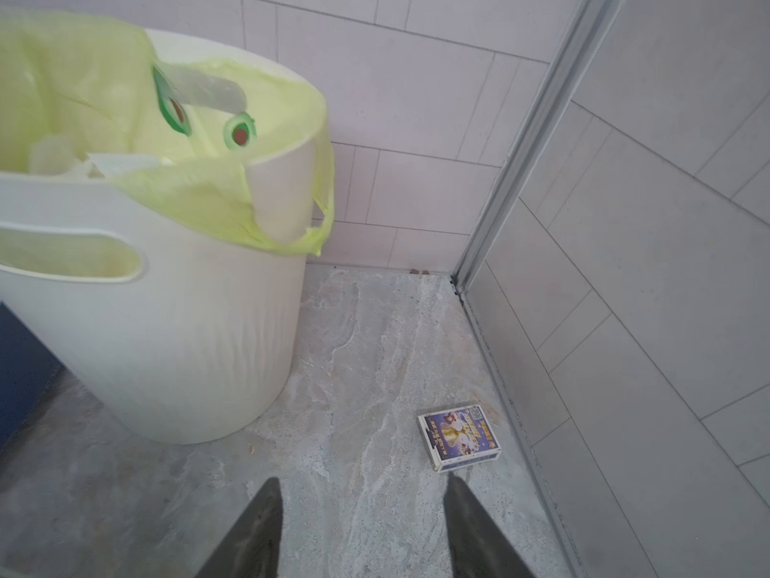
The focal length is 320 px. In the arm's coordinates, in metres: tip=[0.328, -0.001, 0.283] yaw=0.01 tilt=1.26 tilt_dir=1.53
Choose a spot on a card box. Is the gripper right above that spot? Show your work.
Card box: at (459, 437)
Where the gripper would land: below the picture
Error right in the picture ~ 0.168 m
Error up in the picture ~ 0.151 m
Picture right, in the arm's axes = (cos(yaw), sin(yaw)) = (cos(0.01), sin(0.01)) = (1.000, 0.010)
Picture up, in the arm's axes = (-sin(yaw), cos(yaw)) = (-0.010, 1.000)
Move = error right * picture right + error up * picture up = 0.168 * (1.000, 0.010) + 0.151 * (-0.010, 1.000) = (0.166, 0.153) m
New position = tip + move = (0.328, -0.001) + (0.166, 0.153) = (0.494, 0.152) m
Distance to move = sqrt(0.166**2 + 0.153**2) = 0.226 m
Lined up (within 0.02 m)? 0.226 >= 0.02, so no
